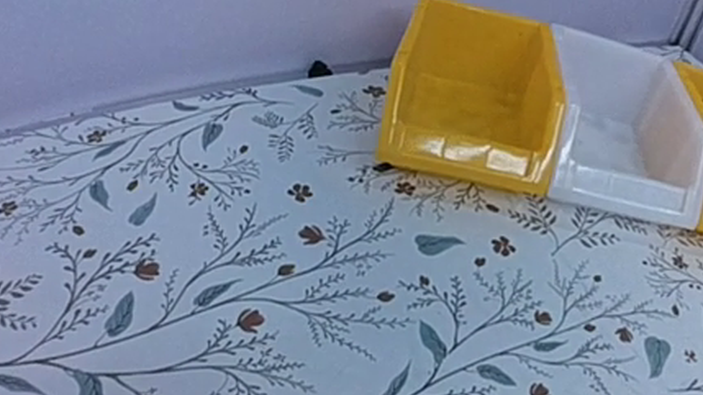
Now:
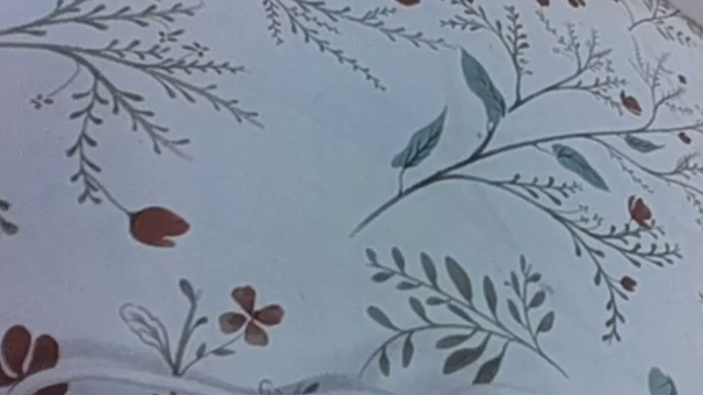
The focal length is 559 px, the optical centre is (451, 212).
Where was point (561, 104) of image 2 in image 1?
[486, 337]
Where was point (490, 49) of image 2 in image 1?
[439, 315]
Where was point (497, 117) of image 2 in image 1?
[440, 359]
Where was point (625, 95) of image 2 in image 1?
[538, 313]
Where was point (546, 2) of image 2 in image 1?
[482, 262]
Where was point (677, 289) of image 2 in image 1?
out of view
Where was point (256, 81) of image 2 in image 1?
[310, 369]
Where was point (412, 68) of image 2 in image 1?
[390, 342]
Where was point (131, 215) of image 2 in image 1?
out of view
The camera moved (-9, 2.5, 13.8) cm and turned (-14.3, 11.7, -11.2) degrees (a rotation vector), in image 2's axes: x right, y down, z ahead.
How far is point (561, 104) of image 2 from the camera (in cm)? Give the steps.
In image 1: (486, 337)
Lens distortion: small
Corrected for the turn = (486, 337) rotated by (14.3, -11.7, 11.2) degrees = (361, 190)
Shift in x = 361 - 561 = -200 px
Pixels from centre = 361 - 451 = -90 px
Depth = (focal length × move right - pixels from centre × move ahead) / shift = (559 × (-9) - (-90) × 13.8) / (-200) = (-5031 - (-1242)) / (-200) = -3789 / (-200) = 18.9 cm
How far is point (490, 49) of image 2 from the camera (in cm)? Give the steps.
In image 1: (439, 315)
Lens distortion: small
Corrected for the turn = (439, 315) rotated by (14.3, -11.7, 11.2) degrees = (317, 160)
Shift in x = 317 - 490 = -173 px
Pixels from centre = 317 - 451 = -134 px
Depth = (focal length × move right - pixels from centre × move ahead) / shift = (559 × (-9) - (-134) × 13.8) / (-173) = (-5031 - (-1849.2)) / (-173) = -3181.8 / (-173) = 18.4 cm
